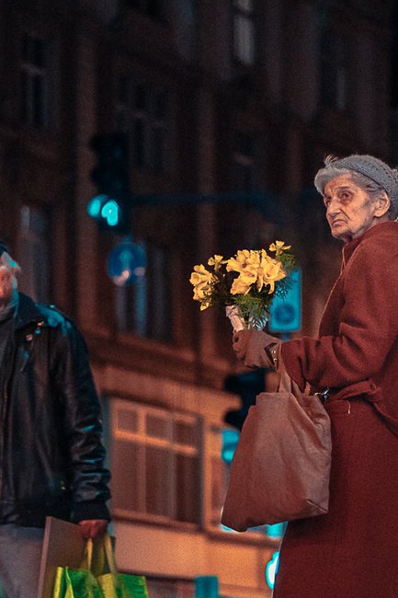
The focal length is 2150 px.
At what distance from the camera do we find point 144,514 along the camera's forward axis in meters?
40.2

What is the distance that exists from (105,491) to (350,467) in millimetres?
1637

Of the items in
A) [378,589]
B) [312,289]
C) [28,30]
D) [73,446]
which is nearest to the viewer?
[378,589]

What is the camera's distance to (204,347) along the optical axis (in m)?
42.9

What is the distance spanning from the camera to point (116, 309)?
132 feet

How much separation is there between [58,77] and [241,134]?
7178 mm

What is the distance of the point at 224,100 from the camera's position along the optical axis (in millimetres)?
44872

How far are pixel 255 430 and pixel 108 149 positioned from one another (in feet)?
43.6

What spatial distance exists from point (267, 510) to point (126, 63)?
35.2 meters

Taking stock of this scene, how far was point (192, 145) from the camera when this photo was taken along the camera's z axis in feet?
143

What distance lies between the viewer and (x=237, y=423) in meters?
21.2

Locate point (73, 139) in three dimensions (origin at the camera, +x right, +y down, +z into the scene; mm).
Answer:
(-2297, -2909, 39480)

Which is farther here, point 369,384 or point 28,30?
point 28,30

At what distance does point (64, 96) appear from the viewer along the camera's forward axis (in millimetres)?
39729

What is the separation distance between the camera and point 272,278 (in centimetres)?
753

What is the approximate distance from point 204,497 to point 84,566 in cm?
3383

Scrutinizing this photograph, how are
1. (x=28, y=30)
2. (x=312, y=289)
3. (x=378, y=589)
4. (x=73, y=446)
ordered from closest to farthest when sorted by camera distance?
(x=378, y=589) → (x=73, y=446) → (x=28, y=30) → (x=312, y=289)

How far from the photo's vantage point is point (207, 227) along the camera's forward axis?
4357 centimetres

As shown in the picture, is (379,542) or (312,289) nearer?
(379,542)

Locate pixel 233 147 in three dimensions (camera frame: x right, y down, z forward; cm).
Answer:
(73, -316, 4512)

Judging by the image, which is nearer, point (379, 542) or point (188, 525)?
point (379, 542)

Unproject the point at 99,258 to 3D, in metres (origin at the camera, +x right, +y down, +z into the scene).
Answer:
(-1.83, -0.74, 39.81)

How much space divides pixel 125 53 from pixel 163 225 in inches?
135
